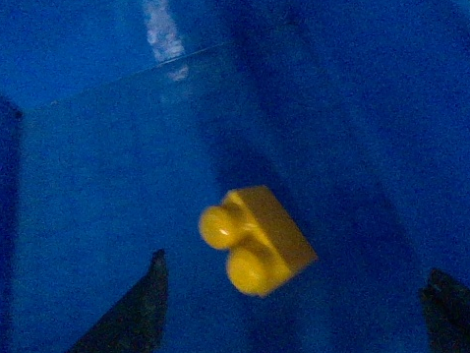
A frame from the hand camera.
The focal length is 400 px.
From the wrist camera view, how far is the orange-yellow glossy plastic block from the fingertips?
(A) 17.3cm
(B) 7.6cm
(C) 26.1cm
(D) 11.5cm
A
